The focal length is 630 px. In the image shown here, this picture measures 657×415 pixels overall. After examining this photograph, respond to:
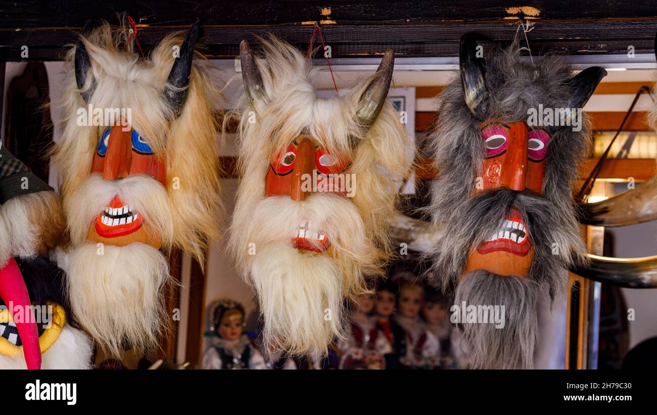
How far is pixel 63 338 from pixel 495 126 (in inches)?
53.0

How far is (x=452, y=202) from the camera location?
5.68 ft

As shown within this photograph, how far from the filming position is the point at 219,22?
1.91 m

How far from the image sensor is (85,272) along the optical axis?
173cm

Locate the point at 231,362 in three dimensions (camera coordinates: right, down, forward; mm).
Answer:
(-524, 840, 3418)

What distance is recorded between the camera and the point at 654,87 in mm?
1750

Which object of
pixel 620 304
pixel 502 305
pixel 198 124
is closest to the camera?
pixel 502 305

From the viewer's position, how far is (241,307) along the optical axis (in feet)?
12.0

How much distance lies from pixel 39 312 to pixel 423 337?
7.47 ft

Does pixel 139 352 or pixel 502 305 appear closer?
pixel 502 305

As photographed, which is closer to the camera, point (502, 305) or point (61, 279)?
point (502, 305)

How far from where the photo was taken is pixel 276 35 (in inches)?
74.4

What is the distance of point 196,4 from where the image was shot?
1.92m

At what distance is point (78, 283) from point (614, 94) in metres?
2.20

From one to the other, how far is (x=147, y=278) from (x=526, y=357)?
40.1 inches

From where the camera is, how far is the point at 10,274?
1.77m

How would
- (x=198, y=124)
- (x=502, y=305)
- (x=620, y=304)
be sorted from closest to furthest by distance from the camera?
(x=502, y=305) → (x=198, y=124) → (x=620, y=304)

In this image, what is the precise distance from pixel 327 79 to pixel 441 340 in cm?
190

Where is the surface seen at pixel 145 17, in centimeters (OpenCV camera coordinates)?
(-56, -58, 194)

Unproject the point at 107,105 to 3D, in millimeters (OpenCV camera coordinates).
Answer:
(-631, -291, 1807)

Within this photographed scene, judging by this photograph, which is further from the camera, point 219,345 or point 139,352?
point 219,345

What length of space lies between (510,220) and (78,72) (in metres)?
1.28

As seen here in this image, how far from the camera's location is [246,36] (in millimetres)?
1901
